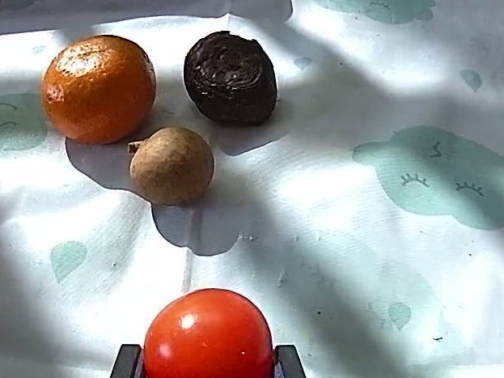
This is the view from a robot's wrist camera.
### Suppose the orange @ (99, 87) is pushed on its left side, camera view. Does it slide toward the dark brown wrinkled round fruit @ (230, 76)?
yes

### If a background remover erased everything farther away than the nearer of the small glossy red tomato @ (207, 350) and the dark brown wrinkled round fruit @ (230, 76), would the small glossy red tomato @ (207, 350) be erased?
no

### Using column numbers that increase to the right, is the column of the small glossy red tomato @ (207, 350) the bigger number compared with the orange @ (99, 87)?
yes

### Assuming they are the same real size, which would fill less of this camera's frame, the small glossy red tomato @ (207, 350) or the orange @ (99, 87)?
the orange

